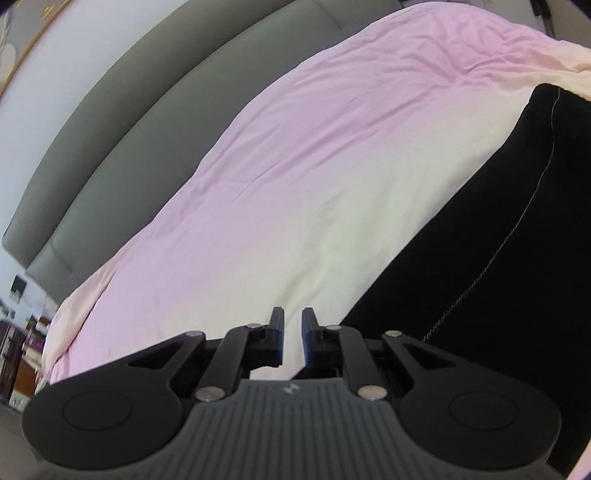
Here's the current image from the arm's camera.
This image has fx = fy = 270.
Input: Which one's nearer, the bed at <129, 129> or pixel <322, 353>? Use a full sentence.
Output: Measured from the camera, the closer of the bed at <129, 129> and pixel <322, 353> is pixel <322, 353>.
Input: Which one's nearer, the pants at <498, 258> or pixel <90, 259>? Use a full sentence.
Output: Measured from the camera, the closer of the pants at <498, 258> and pixel <90, 259> is the pants at <498, 258>.
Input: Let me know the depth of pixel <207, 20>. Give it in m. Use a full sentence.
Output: Looking through the camera, pixel <207, 20> is about 0.542 m away.
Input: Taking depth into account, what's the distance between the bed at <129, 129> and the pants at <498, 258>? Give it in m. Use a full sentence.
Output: A straight line from the bed at <129, 129> to the pants at <498, 258> would be 0.868 m long.
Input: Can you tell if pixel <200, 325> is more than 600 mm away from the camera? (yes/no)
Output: no
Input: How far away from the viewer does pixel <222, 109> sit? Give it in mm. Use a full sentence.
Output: The depth of pixel <222, 109> is 619 mm.
